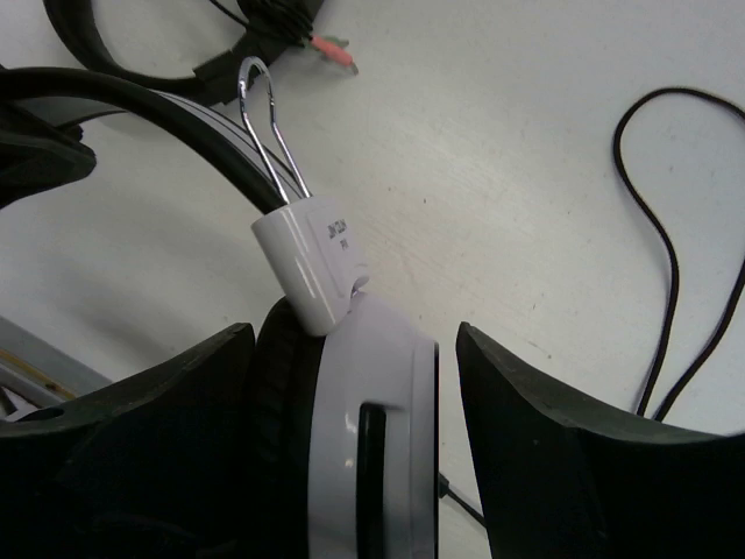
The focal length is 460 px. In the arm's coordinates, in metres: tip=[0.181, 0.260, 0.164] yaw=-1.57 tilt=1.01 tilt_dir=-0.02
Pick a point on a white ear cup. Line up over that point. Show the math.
White ear cup: at (373, 430)
Going straight down, the gripper lands at: (353, 337)
Offset right in the image ~ 0.005 m
Offset up in the image ~ -0.022 m
Image right, in the arm's axes = (cos(yaw), sin(yaw)) = (cos(-1.57), sin(-1.57)) = (0.001, -1.000)
Image up, in the arm's axes = (-sin(yaw), cos(yaw)) = (1.000, 0.001)
Move = offset right * image right + offset up * image up = 0.005 * (0.001, -1.000) + (-0.022) * (1.000, 0.001) = (-0.022, -0.005) m
Goal = tip + move = (0.181, 0.260) + (-0.022, -0.005) = (0.159, 0.255) m
Distance to move = sqrt((-0.022)**2 + (-0.005)**2) = 0.023 m
Lined up to begin with (within 0.02 m)? 0.023 >= 0.02, so no
